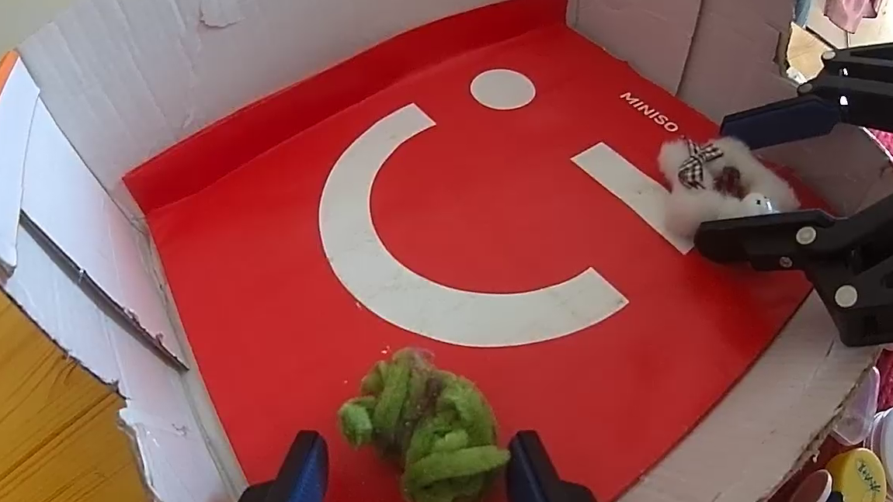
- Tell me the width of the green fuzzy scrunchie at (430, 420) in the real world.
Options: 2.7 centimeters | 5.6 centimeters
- 2.7 centimeters
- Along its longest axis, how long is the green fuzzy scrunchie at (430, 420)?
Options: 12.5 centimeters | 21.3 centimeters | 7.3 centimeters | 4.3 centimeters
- 4.3 centimeters
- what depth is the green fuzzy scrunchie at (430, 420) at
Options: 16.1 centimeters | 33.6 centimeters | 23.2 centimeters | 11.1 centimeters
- 11.1 centimeters
